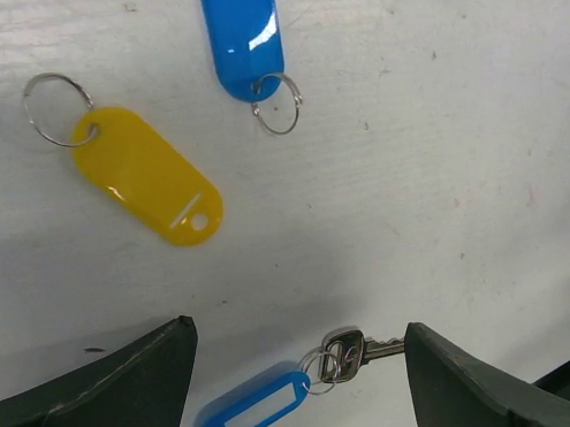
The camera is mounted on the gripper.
Input: side-to-side offset of the tag near 126,160 from fingertips
Measure in cm. Format: JSON Count right as positive.
Output: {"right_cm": -4.7}
Input: How far should I advance the hand so its fingertips are level with the silver key? Measure in cm. Format: JSON
Output: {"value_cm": 1.7}
Input: Please check if the fingers are aligned to the silver key within 2 centimetres. Format: JSON
Output: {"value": false}
Input: How far forward of the tool tip is the tag near 126,160, along the tool axis? Measure in cm. Format: JSON
Output: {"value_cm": 2.3}
